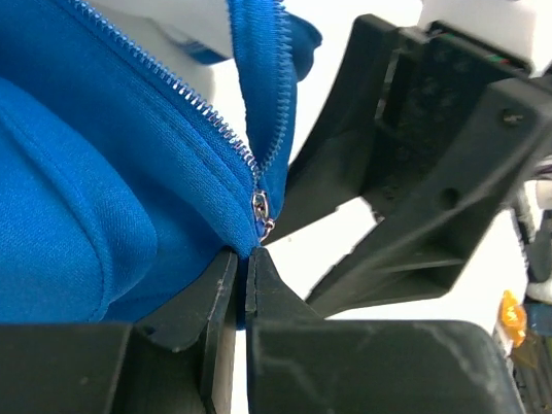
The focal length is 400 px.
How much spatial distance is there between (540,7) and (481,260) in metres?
0.660

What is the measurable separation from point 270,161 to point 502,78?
93mm

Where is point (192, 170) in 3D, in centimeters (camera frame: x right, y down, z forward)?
(-2.7, -1.2, 12.6)

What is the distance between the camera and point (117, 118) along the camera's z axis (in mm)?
123

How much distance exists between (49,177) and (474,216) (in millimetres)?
163

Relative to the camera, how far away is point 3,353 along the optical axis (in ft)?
0.107

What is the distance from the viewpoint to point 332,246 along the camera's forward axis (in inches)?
15.50

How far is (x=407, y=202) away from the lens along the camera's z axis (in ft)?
0.542

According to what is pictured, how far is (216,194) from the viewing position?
0.423 feet

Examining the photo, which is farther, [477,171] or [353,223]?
[353,223]

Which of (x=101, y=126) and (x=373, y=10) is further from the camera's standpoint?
(x=373, y=10)

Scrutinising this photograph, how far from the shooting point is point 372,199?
0.765 ft

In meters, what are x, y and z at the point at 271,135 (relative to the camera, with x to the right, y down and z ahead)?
(-0.002, -0.024, 0.138)

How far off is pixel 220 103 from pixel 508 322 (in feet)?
2.412

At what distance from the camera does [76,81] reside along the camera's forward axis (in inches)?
4.75

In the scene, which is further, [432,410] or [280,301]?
[280,301]

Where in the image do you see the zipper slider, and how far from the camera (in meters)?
[261,209], 0.145 meters

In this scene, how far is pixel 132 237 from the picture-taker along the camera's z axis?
0.423 feet
